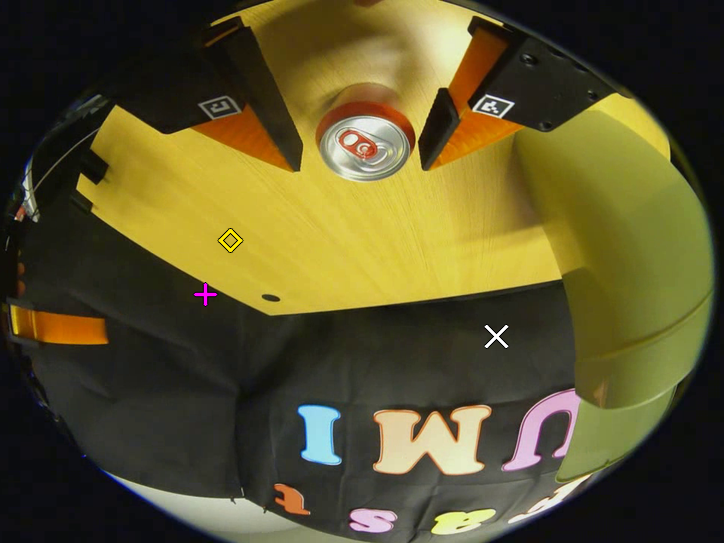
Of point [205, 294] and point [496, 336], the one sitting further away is point [205, 294].
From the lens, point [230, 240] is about 366 mm away.
